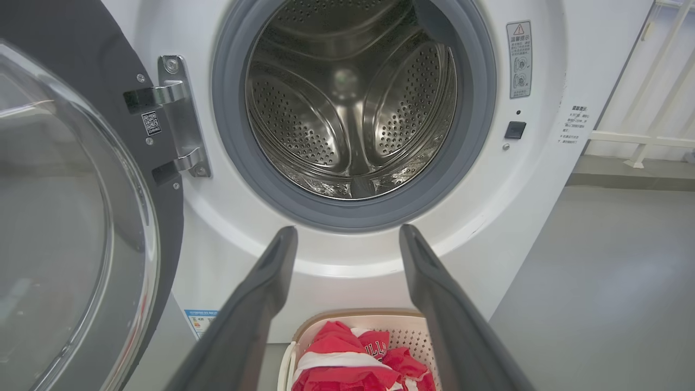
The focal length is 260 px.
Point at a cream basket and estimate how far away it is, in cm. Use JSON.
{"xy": [415, 326], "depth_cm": 50.4}
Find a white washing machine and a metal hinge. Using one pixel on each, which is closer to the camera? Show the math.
White washing machine: pixel (548, 178), depth ≈ 36.2 cm
Metal hinge: pixel (182, 116), depth ≈ 30.2 cm
Comparison: 30.2 < 36.2
Answer: metal hinge
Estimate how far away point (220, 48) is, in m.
0.28
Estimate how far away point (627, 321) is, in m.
0.66
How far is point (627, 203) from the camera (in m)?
1.22
